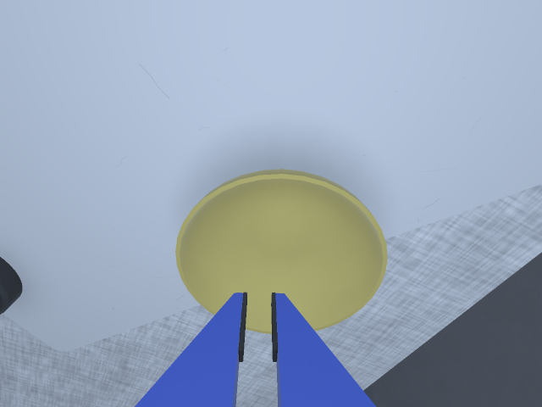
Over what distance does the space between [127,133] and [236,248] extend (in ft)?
0.405

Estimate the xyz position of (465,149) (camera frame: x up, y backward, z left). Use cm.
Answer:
(3.8, -20.2, -13.7)

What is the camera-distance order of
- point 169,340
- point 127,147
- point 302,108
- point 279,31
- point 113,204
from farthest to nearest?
1. point 169,340
2. point 113,204
3. point 127,147
4. point 302,108
5. point 279,31

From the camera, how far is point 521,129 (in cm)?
19.3

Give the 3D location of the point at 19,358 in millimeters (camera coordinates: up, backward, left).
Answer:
(-199, -369, 323)

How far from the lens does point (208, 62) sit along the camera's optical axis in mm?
181

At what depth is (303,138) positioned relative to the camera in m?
0.203

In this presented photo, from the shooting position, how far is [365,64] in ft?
0.583

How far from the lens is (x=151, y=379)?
1.247ft

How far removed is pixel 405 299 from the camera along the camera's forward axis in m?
0.283

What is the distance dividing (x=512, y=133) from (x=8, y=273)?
44.3cm

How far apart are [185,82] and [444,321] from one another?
327 mm

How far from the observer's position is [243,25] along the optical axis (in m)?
0.170

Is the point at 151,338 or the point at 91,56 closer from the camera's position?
the point at 91,56

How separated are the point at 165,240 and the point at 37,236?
11.8 centimetres

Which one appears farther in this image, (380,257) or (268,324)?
(268,324)

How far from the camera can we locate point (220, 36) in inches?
6.83
